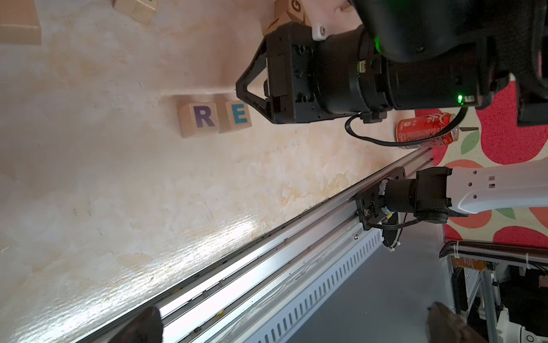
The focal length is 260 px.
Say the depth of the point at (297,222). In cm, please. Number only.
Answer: 38.8
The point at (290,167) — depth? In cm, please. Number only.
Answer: 37.7
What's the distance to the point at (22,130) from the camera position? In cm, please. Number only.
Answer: 20.8
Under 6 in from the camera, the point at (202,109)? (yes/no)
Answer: no
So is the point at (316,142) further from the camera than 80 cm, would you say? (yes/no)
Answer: no
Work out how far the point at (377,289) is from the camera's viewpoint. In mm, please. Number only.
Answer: 508
